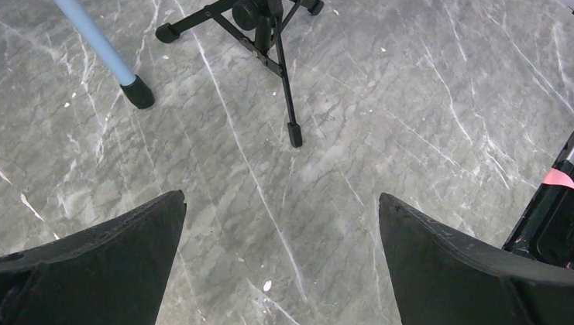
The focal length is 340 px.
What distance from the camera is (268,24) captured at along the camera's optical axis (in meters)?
0.257

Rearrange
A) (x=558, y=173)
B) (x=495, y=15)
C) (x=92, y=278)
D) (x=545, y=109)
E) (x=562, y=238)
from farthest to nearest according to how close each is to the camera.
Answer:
(x=495, y=15)
(x=545, y=109)
(x=558, y=173)
(x=562, y=238)
(x=92, y=278)

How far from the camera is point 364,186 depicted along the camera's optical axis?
0.301 m

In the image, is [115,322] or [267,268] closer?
[115,322]

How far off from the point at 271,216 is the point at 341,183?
6.9cm

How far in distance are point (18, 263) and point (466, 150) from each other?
1.156 ft

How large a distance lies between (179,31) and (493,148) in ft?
1.081

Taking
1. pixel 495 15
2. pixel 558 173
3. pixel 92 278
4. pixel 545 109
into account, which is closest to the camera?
pixel 92 278

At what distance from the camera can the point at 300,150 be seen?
11.97 inches

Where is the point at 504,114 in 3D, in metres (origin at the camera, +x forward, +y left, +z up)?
(0.353, -0.235, 0.052)

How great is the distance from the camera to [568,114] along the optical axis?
1.204ft

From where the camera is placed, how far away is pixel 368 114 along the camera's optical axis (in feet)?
1.075

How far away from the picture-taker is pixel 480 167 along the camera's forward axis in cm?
32.6

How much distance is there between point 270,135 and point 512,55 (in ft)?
1.017

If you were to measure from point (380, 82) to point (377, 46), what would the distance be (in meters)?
0.045

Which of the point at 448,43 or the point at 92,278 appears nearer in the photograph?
the point at 92,278

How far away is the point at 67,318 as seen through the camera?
2.93 inches

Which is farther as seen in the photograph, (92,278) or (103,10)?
(103,10)

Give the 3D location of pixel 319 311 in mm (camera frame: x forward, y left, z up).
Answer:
(260, -26, -116)

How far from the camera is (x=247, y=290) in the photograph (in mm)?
258

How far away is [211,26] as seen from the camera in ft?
1.104

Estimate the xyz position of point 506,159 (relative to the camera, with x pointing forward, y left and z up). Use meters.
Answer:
(0.333, -0.224, 0.003)

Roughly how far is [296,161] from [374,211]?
0.082 metres
